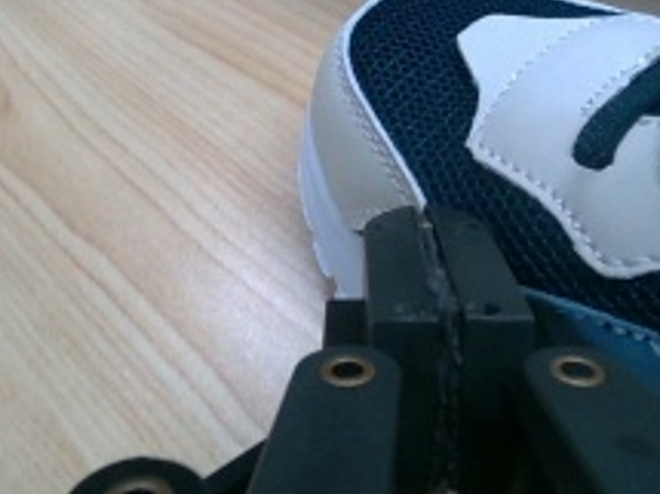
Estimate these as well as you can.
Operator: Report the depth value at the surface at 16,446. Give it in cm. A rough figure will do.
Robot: 14
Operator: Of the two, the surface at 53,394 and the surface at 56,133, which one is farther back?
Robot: surface at 56,133
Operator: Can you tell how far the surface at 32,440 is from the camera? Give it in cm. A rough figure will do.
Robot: 14
